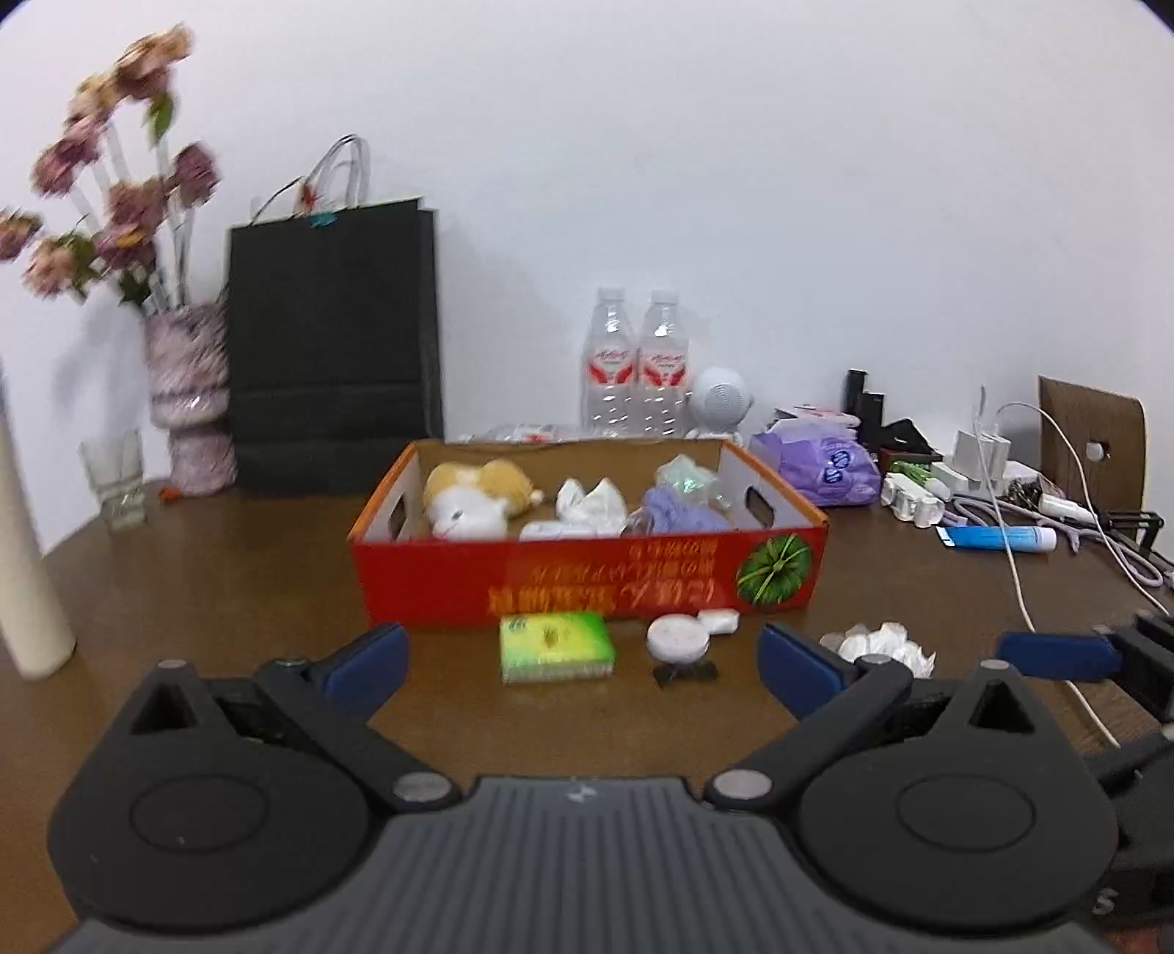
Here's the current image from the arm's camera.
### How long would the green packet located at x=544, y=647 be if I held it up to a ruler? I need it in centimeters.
My estimate is 6.6 cm.

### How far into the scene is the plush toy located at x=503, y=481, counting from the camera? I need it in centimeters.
50.2 cm from the camera.

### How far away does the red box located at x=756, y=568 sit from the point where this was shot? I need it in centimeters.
Close to 36.1 cm.

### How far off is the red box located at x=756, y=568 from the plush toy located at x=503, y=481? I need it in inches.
Roughly 9.7 in in a straight line.

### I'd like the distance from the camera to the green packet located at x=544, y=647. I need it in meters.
It's about 0.314 m away.

